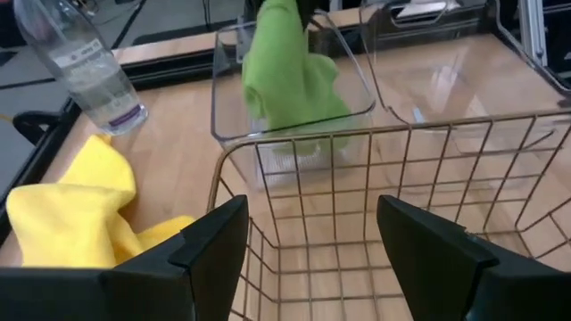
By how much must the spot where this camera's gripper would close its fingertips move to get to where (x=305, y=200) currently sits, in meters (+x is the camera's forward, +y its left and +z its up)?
(0.220, -0.010, -0.023)

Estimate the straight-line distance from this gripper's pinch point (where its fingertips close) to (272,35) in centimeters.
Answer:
18.0

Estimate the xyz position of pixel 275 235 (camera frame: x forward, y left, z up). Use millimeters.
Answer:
(307, 13, -77)

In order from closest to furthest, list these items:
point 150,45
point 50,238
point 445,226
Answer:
point 445,226 < point 50,238 < point 150,45

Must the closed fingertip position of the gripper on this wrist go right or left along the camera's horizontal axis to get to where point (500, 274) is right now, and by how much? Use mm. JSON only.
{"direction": "right", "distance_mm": 30}

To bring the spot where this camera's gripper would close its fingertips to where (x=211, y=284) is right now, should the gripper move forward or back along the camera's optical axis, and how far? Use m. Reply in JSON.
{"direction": "back", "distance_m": 0.040}

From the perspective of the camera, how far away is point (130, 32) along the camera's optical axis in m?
2.75

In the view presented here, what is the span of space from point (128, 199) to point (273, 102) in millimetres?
215

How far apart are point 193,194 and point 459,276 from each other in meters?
0.33

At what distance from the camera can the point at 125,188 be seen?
357 millimetres

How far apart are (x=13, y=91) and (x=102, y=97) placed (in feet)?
9.39

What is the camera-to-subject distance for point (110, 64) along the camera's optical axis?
393mm

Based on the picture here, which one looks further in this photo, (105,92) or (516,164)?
(105,92)

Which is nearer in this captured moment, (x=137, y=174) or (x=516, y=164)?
(x=516, y=164)

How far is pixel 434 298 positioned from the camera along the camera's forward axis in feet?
0.24

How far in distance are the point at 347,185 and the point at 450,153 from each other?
132 mm

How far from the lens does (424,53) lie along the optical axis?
1.588ft

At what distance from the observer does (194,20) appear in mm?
2754

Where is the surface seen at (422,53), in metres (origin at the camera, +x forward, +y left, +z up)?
(0.487, -0.228, 0.187)

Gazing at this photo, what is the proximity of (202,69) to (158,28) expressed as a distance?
2705 millimetres

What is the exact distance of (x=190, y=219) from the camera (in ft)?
1.04

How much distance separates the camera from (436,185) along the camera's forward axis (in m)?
0.29

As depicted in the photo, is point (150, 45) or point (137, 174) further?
point (150, 45)

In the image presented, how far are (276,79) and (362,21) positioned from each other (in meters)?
0.33

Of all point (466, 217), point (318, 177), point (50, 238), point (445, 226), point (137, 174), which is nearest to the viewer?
point (445, 226)

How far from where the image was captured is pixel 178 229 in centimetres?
30.1

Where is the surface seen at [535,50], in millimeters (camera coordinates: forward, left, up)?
(422, -366, 167)
